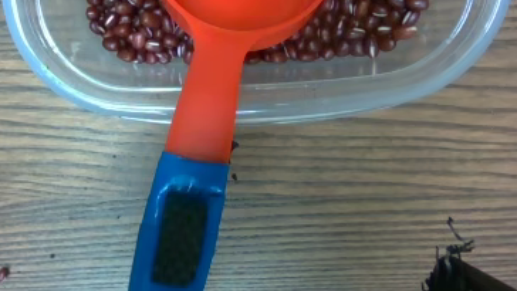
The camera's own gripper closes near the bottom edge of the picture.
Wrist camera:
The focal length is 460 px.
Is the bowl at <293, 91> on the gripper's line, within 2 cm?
No.

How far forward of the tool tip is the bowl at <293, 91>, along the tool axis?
Something like 70 mm.

